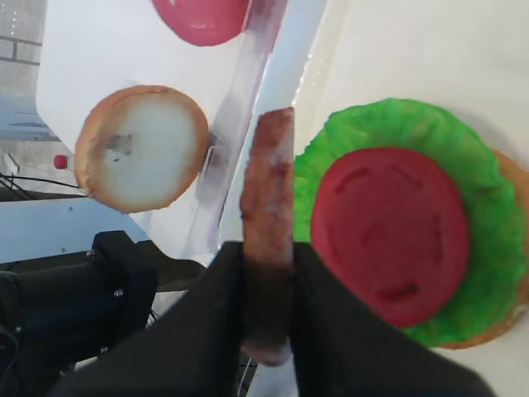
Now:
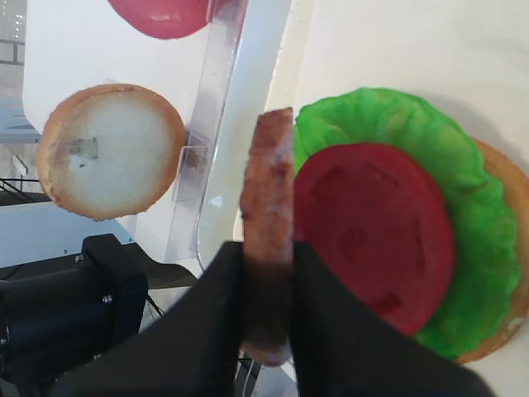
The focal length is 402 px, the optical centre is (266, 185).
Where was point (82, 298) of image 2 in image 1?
[94, 291]
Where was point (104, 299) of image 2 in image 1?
[115, 293]
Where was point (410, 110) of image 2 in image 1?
[434, 119]
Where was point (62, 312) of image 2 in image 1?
[75, 302]
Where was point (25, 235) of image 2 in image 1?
[24, 231]
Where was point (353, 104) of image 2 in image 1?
[380, 113]
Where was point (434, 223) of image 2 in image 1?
[452, 219]
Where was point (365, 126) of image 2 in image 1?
[390, 132]
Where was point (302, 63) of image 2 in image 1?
[327, 74]
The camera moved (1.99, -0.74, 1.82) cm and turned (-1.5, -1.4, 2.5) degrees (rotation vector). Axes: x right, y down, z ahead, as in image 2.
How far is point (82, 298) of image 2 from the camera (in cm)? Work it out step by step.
Same point in image 1: (94, 291)
Lens distortion: small
Without the rotation = (94, 291) rotated by (1.5, 1.4, -2.5) degrees = (111, 286)
Parallax in x = 111 − 82 = 29 px
Pixels from centre = 111 − 266 = -155 px
Depth = (focal length × move right − pixels from centre × move ahead) ÷ parallax = (402 × 1.99 − (-155) × 1.82) ÷ 29 = (799.98 − (-282.1)) ÷ 29 = 1082.08 ÷ 29 = 37.3 cm
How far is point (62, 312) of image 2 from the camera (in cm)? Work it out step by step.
Same point in image 1: (75, 302)
Lens distortion: small
Without the rotation = (75, 302) rotated by (1.5, 1.4, -2.5) degrees = (93, 297)
Parallax in x = 93 − 62 = 31 px
Pixels from centre = 93 − 266 = -173 px
Depth = (focal length × move right − pixels from centre × move ahead) ÷ parallax = (402 × 1.99 − (-173) × 1.82) ÷ 31 = (799.98 − (-314.86)) ÷ 31 = 1114.84 ÷ 31 = 36.0 cm
